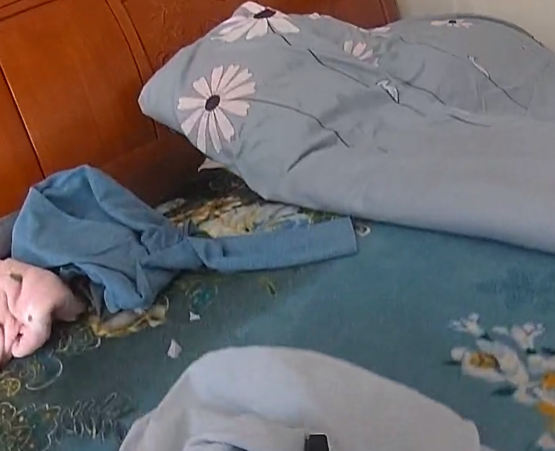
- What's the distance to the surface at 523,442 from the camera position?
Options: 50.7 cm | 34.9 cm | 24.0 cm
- 24.0 cm
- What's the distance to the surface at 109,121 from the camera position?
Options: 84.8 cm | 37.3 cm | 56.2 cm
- 84.8 cm
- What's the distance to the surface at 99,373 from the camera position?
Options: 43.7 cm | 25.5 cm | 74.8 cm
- 43.7 cm
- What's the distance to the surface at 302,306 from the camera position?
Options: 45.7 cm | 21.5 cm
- 45.7 cm
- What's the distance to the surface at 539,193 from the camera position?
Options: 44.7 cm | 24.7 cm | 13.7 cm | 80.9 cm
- 44.7 cm
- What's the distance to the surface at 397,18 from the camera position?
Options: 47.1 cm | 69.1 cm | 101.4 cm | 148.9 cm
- 148.9 cm
